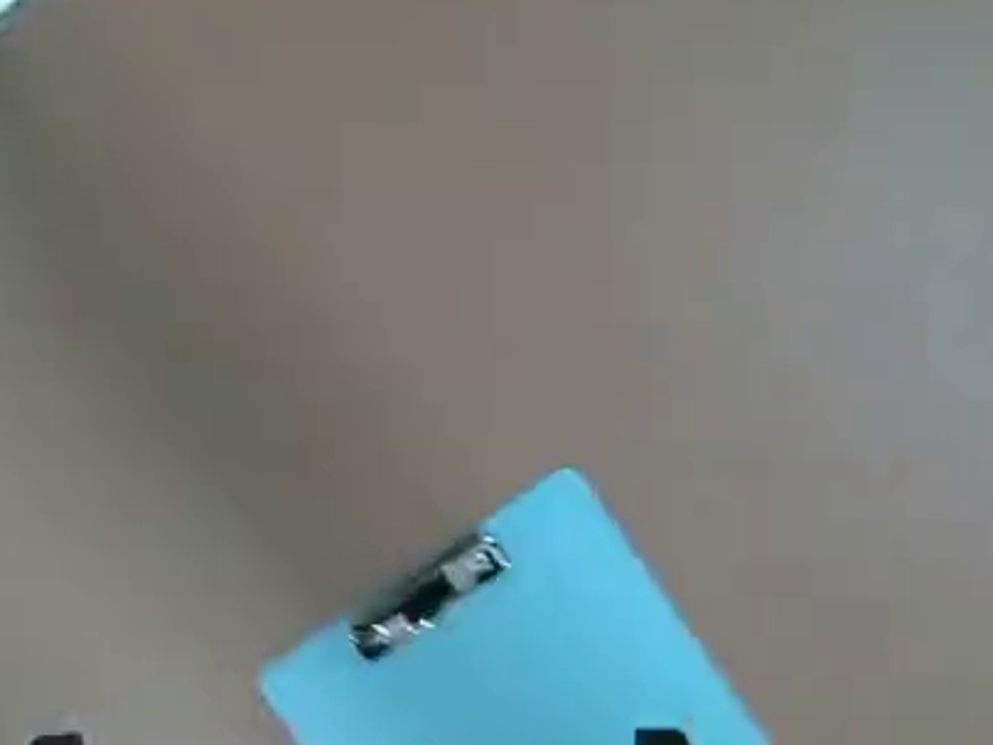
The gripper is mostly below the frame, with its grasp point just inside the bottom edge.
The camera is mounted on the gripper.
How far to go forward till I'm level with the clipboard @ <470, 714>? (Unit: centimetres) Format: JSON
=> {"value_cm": 37.2}
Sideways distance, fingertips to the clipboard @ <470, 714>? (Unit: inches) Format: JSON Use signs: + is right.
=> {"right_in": 1.4}
